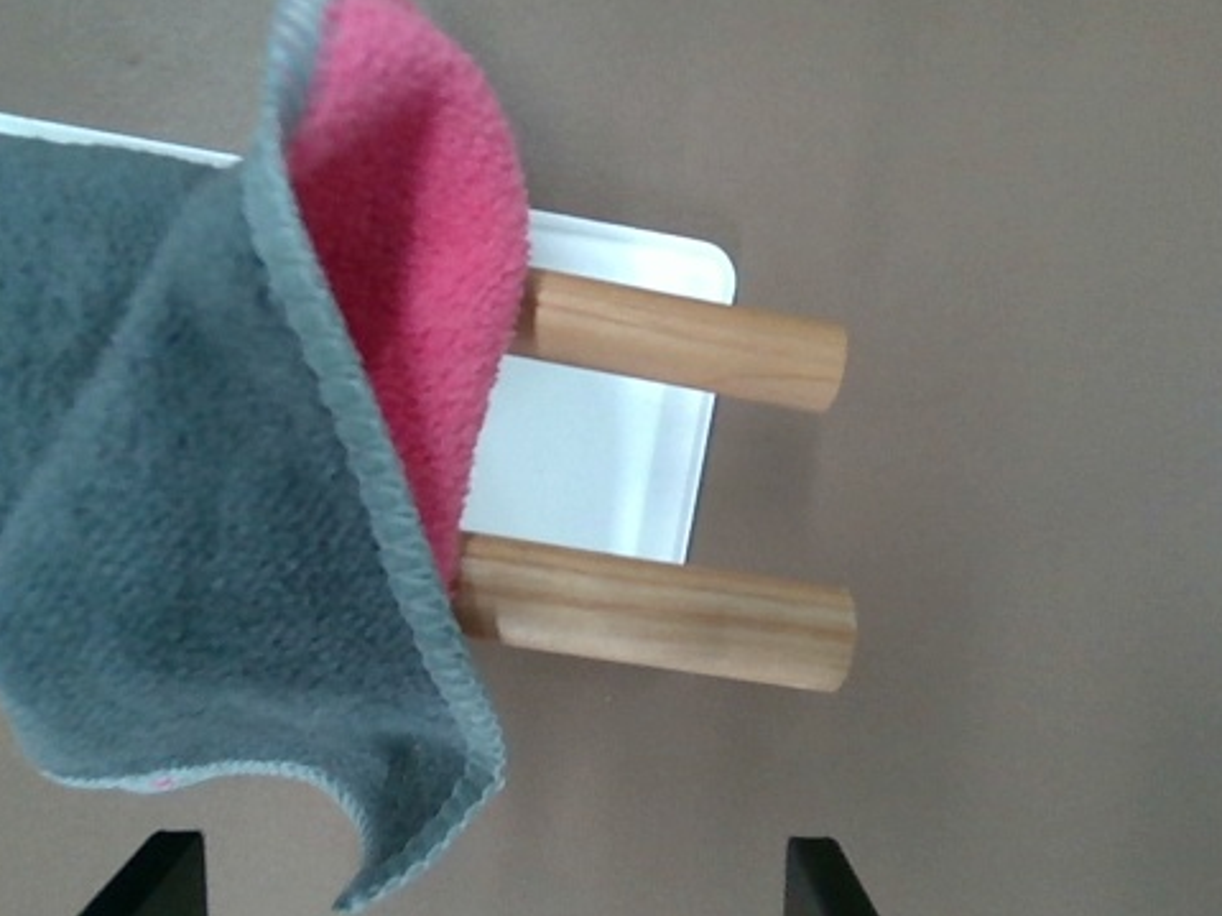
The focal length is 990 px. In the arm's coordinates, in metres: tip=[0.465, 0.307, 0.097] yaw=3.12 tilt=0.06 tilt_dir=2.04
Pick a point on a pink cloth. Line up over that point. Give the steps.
Pink cloth: pixel (404, 164)
Going straight down, the gripper lands at: (511, 659)
Error right in the picture ~ -0.007 m
Error up in the picture ~ 0.108 m
Picture right, in the arm's axes = (cos(yaw), sin(yaw)) = (cos(3.12), sin(3.12)) = (-1.000, 0.022)
Picture up, in the arm's axes = (-sin(yaw), cos(yaw)) = (-0.022, -1.000)
Move = error right * picture right + error up * picture up = -0.007 * (-1.000, 0.022) + 0.108 * (-0.022, -1.000) = (0.005, -0.108) m
New position = tip + move = (0.465, 0.307) + (0.005, -0.108) = (0.470, 0.199) m
Distance to move = sqrt(0.005**2 + (-0.108)**2) = 0.108 m
Lined up to begin with (within 0.02 m)? 0.108 >= 0.02, so no
